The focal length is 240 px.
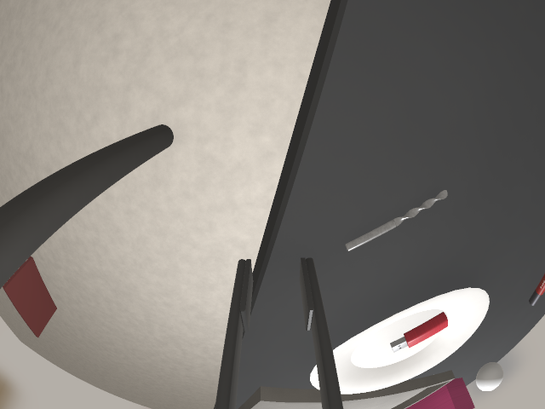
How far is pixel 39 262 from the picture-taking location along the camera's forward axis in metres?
1.077

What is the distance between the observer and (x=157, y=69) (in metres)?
0.648

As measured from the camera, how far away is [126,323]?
1.295 metres

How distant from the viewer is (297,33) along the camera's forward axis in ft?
2.009

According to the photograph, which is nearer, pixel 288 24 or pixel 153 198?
pixel 288 24

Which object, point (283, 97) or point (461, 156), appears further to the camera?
point (283, 97)

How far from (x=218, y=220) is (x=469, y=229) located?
2.875ft

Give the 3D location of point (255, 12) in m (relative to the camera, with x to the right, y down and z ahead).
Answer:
(-0.053, -0.610, 0.576)

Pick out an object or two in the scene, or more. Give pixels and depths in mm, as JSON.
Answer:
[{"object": "plate", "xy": [406, 363], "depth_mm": 164}, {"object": "USB stick", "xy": [421, 332], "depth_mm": 128}, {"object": "bin", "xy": [447, 397], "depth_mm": 224}]

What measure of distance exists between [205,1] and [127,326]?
1.908 metres

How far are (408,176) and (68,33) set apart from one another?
1.207 m

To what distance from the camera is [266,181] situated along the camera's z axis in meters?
0.843

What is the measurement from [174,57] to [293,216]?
802mm

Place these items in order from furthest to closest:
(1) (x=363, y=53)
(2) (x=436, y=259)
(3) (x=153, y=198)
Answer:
1. (3) (x=153, y=198)
2. (2) (x=436, y=259)
3. (1) (x=363, y=53)

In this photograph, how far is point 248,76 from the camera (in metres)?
0.677

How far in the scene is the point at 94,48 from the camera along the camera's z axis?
1.889ft

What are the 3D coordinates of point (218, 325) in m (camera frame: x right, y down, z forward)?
(-0.317, 0.707, 1.239)

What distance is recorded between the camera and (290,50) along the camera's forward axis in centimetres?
64.0
